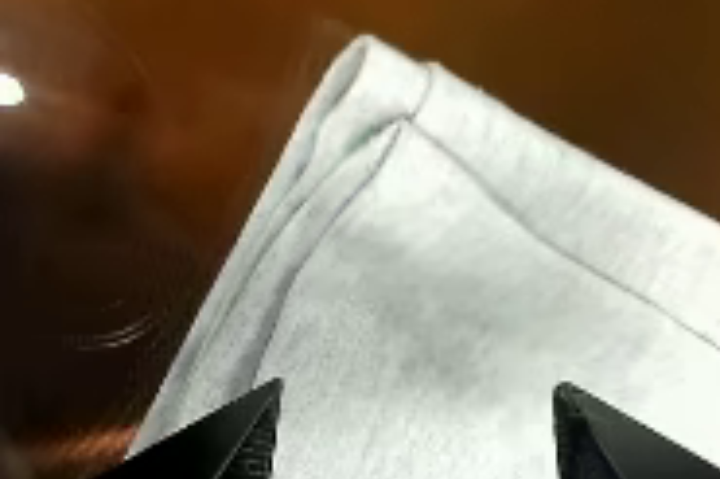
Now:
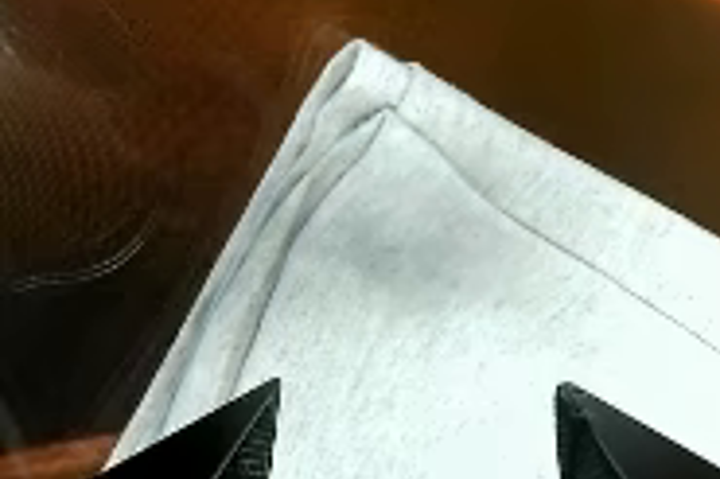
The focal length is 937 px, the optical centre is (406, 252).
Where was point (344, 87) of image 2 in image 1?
[350, 94]
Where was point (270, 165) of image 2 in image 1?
[265, 187]
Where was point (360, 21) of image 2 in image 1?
[368, 17]
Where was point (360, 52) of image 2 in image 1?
[368, 50]
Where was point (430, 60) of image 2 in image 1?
[451, 62]
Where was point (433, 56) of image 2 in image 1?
[456, 57]
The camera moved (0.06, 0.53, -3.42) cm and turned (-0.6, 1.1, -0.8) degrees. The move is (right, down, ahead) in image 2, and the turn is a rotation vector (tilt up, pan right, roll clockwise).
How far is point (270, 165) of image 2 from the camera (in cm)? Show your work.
Same point in image 1: (265, 187)
Lens distortion: small
Without the rotation = (265, 187) rotated by (0.6, -1.1, 0.8) degrees = (247, 175)
Disparity in x = 247 - 270 = -23 px
Pixels from centre = 247 - 406 = -159 px
Depth = (focal length * move right - pixels from centre * move ahead) / disparity = (937 * 0.06 - (-159) * (-3.42)) / (-23) = (56.22 - 543.78) / (-23) = -487.56 / (-23) = 21.2 cm
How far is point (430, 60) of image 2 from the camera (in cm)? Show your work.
Same point in image 1: (451, 62)
Lens distortion: small
Without the rotation = (451, 62) rotated by (0.6, -1.1, 0.8) degrees = (436, 52)
Disparity in y = 52 - 60 = -8 px, too small to triangulate
Depth by eye ~ 22.6 cm
